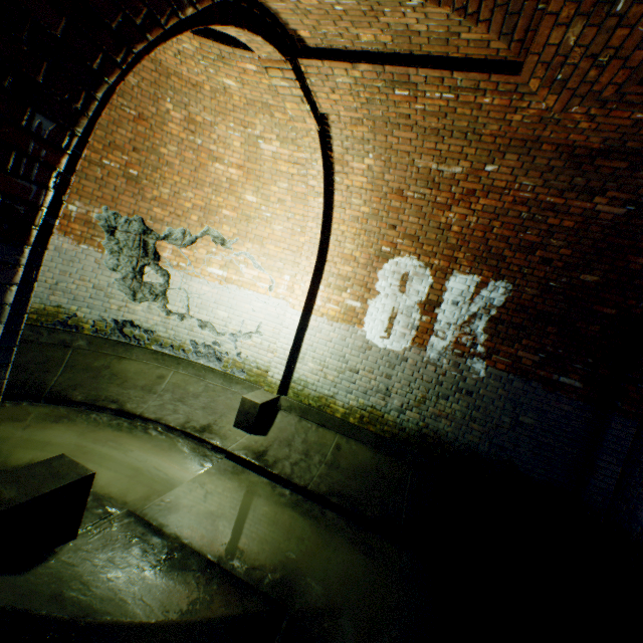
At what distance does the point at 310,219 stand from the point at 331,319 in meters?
1.75

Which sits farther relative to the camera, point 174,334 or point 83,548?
point 174,334

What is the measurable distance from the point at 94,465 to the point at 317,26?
16.2 ft

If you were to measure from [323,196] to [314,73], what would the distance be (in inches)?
69.5

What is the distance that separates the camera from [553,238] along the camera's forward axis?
14.0 ft

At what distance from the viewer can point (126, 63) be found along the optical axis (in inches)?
59.0

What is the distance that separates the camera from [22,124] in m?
1.28

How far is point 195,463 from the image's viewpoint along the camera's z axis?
4.20m

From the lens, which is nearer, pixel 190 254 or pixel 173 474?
pixel 173 474

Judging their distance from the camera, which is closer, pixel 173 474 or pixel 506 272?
pixel 173 474

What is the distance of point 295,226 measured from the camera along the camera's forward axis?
18.7 ft

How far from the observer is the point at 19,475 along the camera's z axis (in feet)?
7.16

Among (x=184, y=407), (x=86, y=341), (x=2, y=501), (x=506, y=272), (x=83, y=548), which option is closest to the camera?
(x=2, y=501)

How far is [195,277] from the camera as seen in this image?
615 cm

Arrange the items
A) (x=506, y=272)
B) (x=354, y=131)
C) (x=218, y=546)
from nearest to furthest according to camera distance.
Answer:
(x=218, y=546), (x=354, y=131), (x=506, y=272)

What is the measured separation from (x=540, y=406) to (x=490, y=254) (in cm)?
238

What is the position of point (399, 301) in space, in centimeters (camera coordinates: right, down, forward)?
(130, -33, 538)

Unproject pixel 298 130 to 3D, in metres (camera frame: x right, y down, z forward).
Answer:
(-0.32, -2.70, 4.53)

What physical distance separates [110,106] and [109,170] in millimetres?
982

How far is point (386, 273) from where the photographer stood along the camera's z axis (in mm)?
5395

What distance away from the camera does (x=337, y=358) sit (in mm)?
5695

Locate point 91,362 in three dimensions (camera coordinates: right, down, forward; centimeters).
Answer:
(-397, 70, 556)

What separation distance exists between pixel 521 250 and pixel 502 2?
9.95 feet
